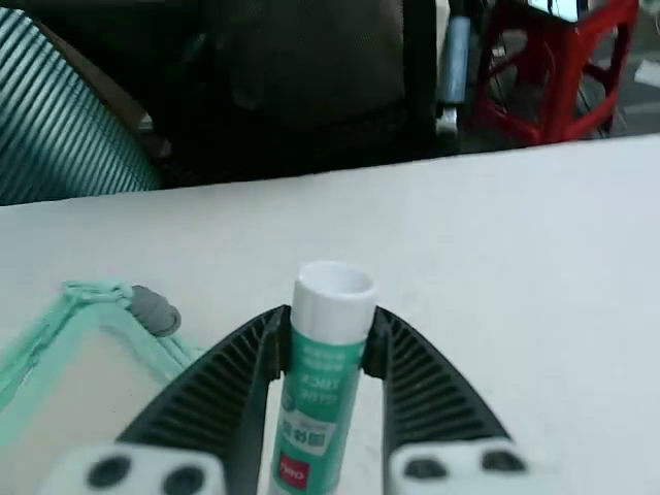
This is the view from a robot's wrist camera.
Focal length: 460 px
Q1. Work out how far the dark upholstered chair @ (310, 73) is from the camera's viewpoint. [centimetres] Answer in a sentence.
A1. It's 57.4 cm away.

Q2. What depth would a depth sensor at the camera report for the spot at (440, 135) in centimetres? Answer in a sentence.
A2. That's 64.3 cm.

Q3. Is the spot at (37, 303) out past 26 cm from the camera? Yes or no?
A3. yes

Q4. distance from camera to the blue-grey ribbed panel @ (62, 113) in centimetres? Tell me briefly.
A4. 107.0 cm from the camera.

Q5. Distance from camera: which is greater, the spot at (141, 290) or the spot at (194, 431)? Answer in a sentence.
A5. I'd go with the spot at (141, 290).

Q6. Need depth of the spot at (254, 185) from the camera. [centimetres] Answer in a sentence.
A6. The spot at (254, 185) sits about 50.4 cm away.

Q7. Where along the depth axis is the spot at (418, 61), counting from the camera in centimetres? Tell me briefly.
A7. 55.9 cm or so.

